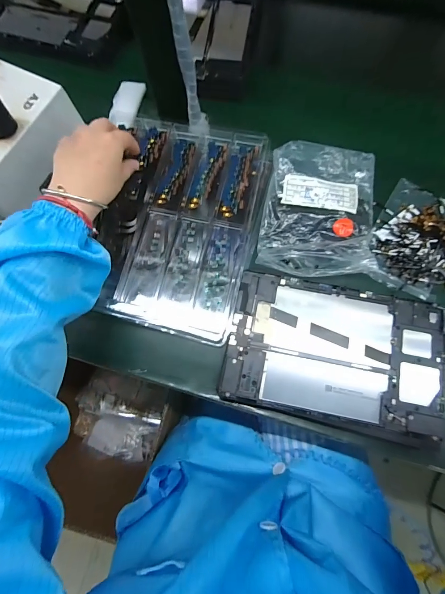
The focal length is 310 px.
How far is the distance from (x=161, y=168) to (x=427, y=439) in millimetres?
445

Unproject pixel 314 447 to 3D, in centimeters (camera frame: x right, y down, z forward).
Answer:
(13.1, 21.4, 43.8)

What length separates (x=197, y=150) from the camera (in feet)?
1.389

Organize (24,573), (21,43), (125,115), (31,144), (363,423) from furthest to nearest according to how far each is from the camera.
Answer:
1. (21,43)
2. (125,115)
3. (31,144)
4. (363,423)
5. (24,573)

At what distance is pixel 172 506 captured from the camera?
0.408 metres

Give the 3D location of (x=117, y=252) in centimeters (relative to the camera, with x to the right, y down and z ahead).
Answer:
(-12.7, -5.5, 38.3)

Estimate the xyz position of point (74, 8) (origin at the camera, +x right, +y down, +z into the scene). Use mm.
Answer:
(-247, -484, 528)

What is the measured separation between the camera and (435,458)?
0.320 meters

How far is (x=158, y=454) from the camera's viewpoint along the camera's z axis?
50.8 centimetres

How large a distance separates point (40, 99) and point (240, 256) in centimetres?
29.1

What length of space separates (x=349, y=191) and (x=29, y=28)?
22.75 inches

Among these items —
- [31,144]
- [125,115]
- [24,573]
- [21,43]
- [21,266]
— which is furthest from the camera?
[21,43]

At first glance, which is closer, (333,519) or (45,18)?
(333,519)

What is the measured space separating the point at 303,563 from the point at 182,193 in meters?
0.408

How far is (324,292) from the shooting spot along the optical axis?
14.33 inches

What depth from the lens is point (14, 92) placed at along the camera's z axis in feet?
1.209

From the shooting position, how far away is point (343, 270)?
37.5 cm

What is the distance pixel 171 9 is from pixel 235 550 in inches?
20.69

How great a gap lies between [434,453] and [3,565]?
1.234 feet

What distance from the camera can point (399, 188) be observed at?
41.8 cm

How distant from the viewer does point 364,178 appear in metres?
0.411

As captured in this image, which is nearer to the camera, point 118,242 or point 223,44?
point 118,242

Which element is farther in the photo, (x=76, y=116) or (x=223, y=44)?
(x=223, y=44)
